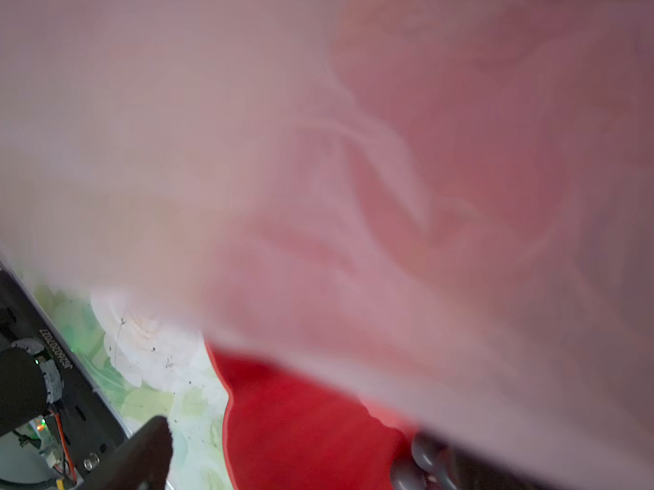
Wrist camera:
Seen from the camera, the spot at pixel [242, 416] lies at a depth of 154 mm.
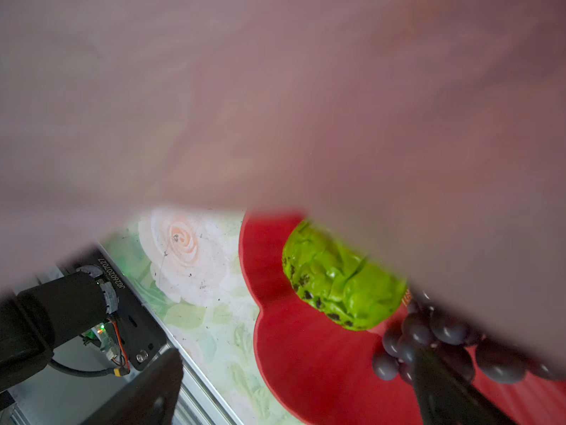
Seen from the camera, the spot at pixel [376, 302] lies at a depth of 111 mm.
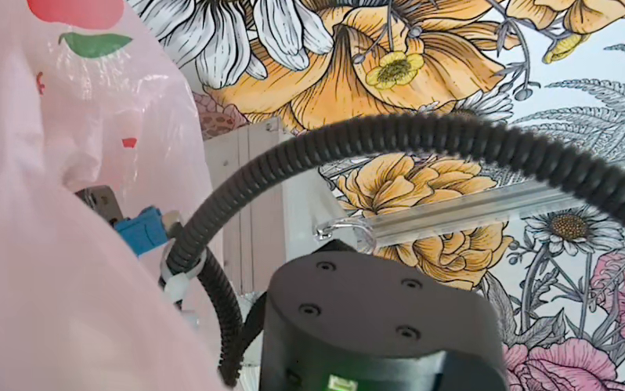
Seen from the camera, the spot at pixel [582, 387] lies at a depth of 799 mm.
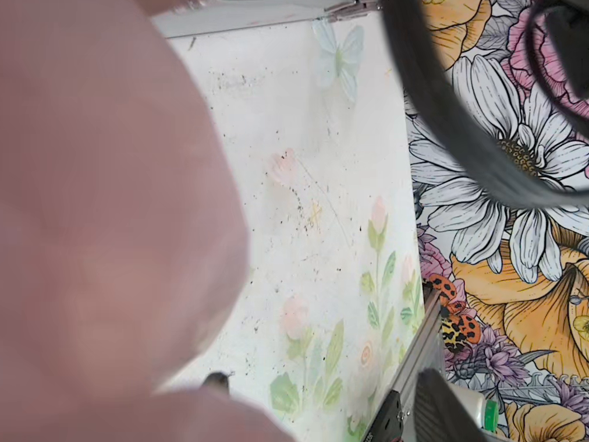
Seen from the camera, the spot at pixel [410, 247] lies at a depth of 598 mm.
